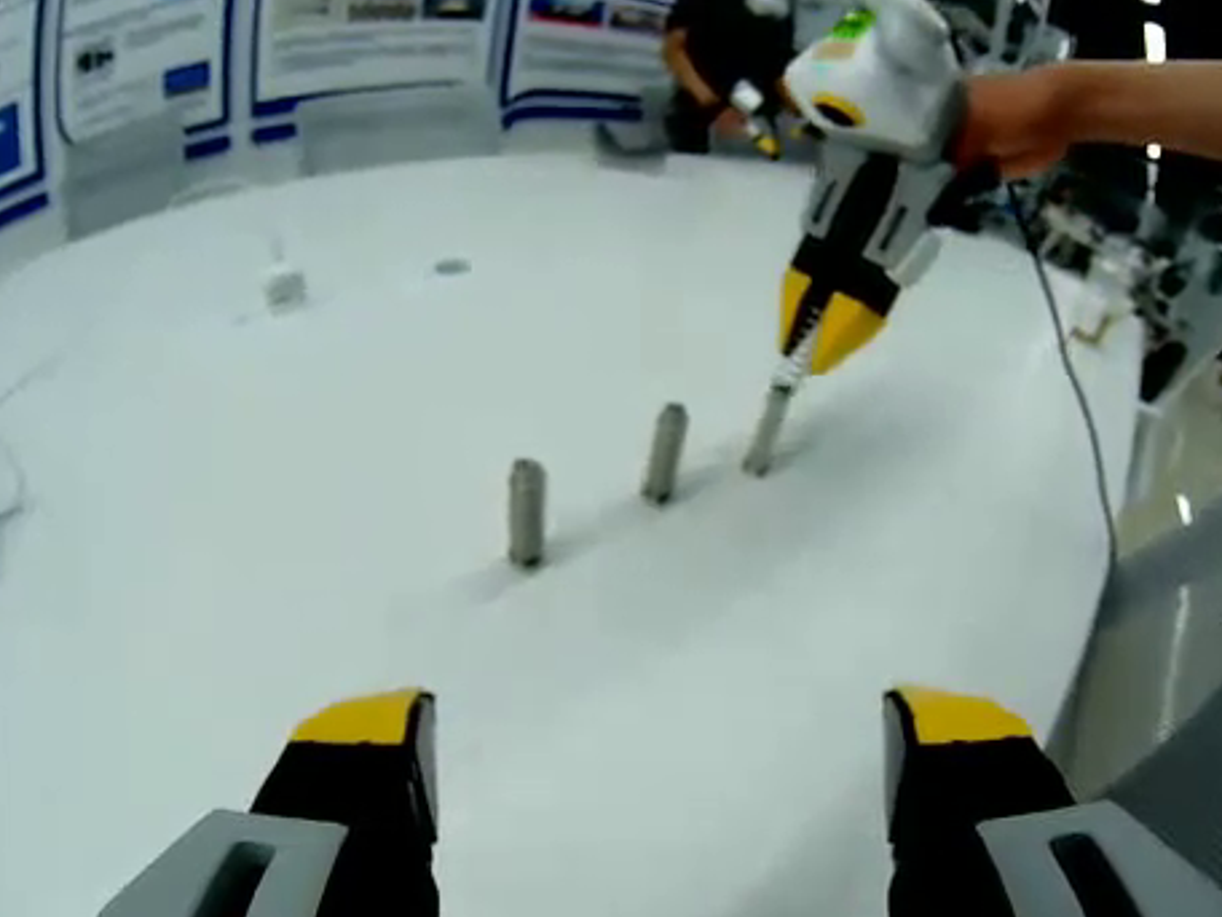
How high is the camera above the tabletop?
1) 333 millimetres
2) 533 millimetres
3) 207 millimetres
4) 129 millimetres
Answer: 3) 207 millimetres
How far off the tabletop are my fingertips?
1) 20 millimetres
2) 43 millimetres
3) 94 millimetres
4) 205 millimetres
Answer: 3) 94 millimetres
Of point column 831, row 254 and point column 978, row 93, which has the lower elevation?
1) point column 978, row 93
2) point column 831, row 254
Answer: 2) point column 831, row 254
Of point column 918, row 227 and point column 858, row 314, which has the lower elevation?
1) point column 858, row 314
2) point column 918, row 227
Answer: 1) point column 858, row 314
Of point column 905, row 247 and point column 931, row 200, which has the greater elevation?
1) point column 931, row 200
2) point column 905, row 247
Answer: 1) point column 931, row 200
